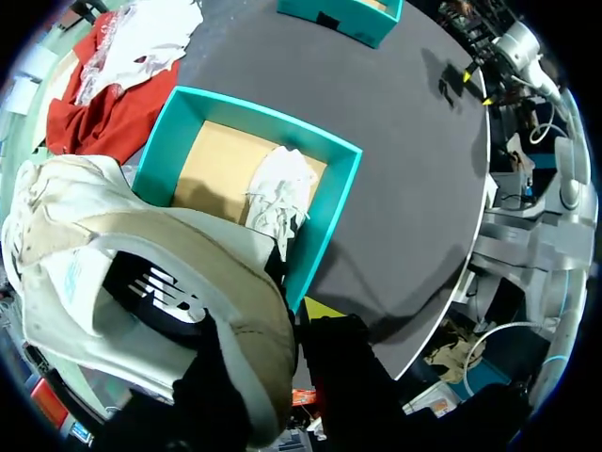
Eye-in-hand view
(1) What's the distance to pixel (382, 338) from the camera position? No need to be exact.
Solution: About 49cm.
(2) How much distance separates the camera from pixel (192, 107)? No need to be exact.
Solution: About 27cm.
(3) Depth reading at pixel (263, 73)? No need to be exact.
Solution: About 35cm.
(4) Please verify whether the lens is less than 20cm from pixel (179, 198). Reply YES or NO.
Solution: NO.
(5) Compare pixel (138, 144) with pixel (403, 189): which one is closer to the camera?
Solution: Pixel (138, 144).
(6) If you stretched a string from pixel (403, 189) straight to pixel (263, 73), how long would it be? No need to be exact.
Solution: About 43cm.
